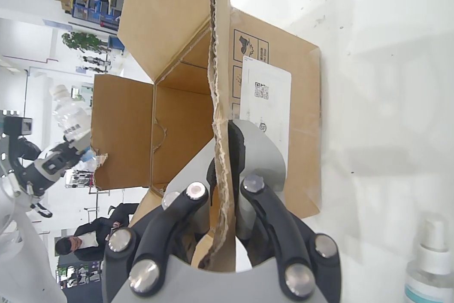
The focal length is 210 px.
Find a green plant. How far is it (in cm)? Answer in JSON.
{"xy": [77, 41], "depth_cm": 514.6}
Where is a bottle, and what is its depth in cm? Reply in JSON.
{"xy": [431, 280], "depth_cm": 15.4}
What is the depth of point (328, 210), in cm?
27.0
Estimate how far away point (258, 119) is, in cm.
18.9
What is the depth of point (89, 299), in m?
4.06
